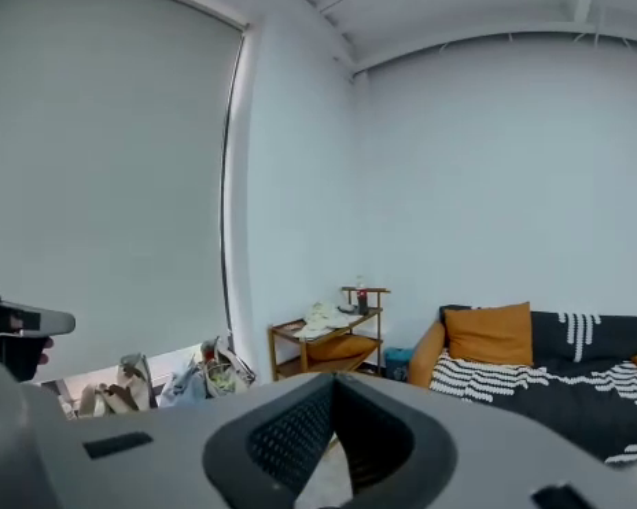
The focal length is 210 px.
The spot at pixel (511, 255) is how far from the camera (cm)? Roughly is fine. 104 centimetres
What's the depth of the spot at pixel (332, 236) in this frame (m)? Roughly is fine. 1.38 metres
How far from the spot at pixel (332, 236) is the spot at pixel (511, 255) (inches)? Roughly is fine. 48 inches
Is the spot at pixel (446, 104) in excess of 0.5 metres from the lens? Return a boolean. True
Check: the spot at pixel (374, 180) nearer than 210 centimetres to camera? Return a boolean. True
